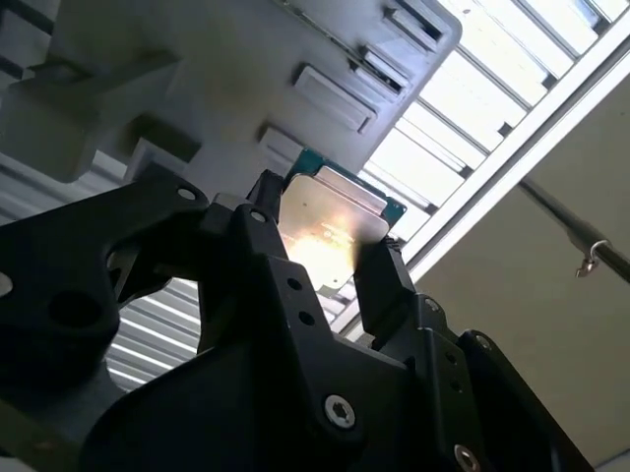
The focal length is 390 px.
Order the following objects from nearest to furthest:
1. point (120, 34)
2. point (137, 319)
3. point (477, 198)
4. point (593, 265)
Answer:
point (120, 34) → point (477, 198) → point (137, 319) → point (593, 265)

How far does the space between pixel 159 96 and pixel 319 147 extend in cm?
11.2

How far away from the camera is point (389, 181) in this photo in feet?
1.004

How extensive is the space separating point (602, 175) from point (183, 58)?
1368 millimetres

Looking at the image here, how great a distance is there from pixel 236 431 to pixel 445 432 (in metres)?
0.037

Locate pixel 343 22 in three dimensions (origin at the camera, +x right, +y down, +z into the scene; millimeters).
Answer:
(18, -133, 241)

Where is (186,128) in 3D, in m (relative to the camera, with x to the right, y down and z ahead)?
(-0.091, -0.076, 0.276)

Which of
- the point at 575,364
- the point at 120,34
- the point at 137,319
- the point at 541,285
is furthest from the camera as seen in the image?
the point at 575,364

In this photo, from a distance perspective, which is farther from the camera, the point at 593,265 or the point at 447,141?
the point at 593,265

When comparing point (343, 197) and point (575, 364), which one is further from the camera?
point (575, 364)

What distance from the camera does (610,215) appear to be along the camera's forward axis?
4.159 feet

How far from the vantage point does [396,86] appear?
24.3 centimetres

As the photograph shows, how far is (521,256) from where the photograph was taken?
52.31 inches

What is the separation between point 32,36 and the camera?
0.816 ft

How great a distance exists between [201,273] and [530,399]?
0.089 meters

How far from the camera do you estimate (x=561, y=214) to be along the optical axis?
0.498 m

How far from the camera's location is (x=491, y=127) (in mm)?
284

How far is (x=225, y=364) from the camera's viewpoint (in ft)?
0.232

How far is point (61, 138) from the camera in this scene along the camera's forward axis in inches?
5.47

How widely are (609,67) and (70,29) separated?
354mm

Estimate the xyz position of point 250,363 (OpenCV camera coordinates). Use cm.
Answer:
(-1.2, 2.4, 7.4)

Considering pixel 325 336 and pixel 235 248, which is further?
pixel 235 248

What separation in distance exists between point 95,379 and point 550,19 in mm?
310
